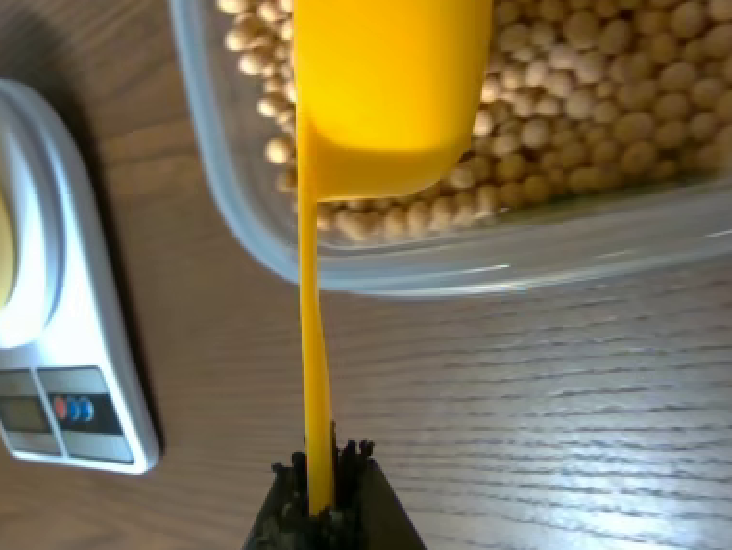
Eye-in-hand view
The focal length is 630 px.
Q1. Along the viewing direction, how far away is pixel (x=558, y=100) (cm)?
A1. 15.1 centimetres

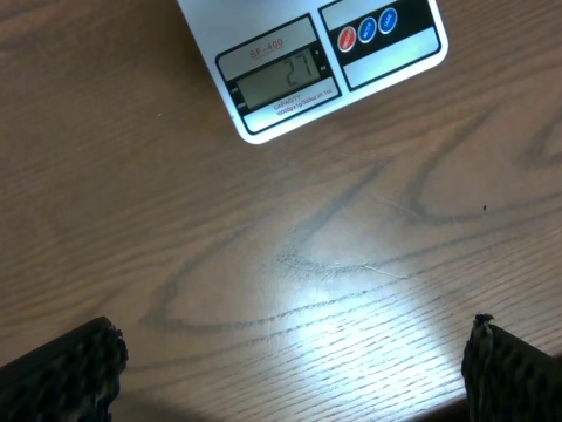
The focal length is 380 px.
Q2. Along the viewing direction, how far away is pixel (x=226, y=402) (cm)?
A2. 29.6 centimetres

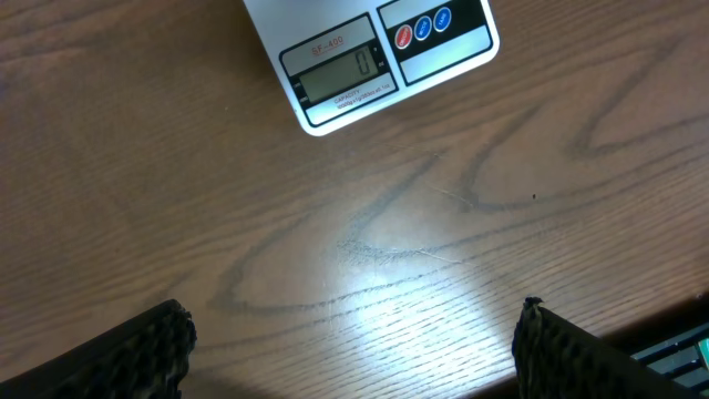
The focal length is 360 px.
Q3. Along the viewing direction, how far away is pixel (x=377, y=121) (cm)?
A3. 26.9 centimetres

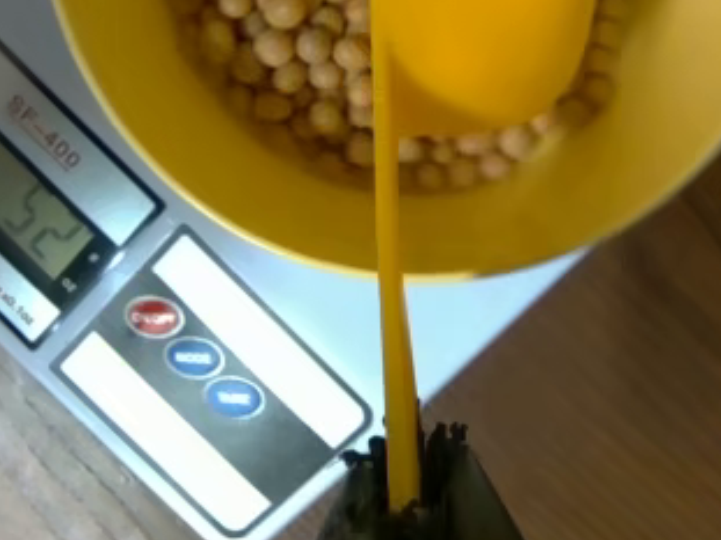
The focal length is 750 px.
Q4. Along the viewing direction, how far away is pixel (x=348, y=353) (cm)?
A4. 18.7 centimetres

